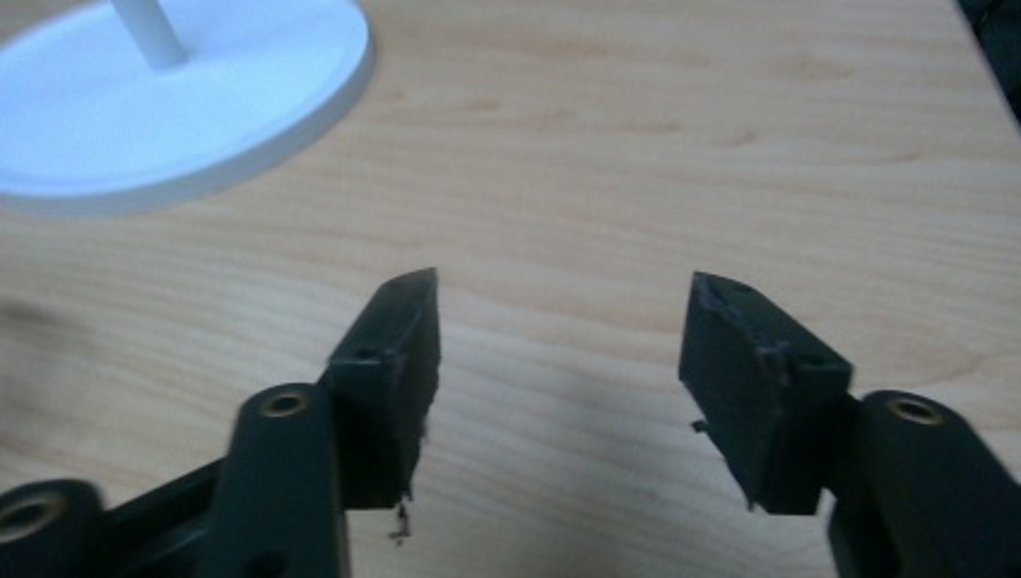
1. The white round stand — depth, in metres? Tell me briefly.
The range from the camera to the white round stand is 0.254 metres.
